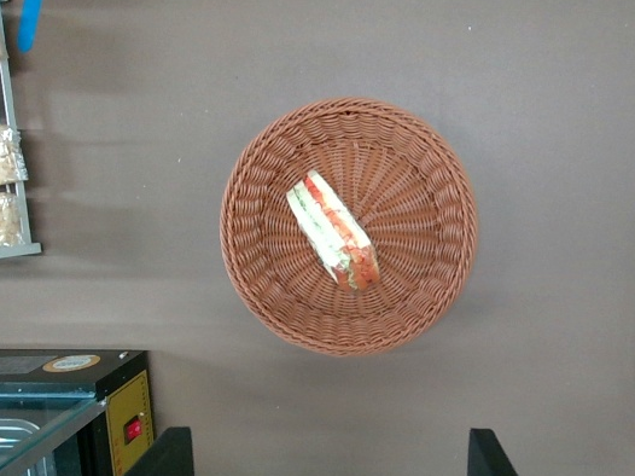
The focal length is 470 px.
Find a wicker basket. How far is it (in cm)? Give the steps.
Pixel: (437, 292)
Opposite edges: (221, 248), (474, 205)
Span in the image = sqrt((474 - 221)^2 + (248 - 205)^2) = 257 px
True span ≈ 29.3 cm
Distance = focal length * true span / span in the image = 470 * 29.3 / 257 = 53.6 cm
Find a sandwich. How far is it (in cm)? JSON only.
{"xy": [333, 231], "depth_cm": 48.1}
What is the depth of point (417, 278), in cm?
58.1
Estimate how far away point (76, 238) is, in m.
0.604
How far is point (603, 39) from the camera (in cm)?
53.8
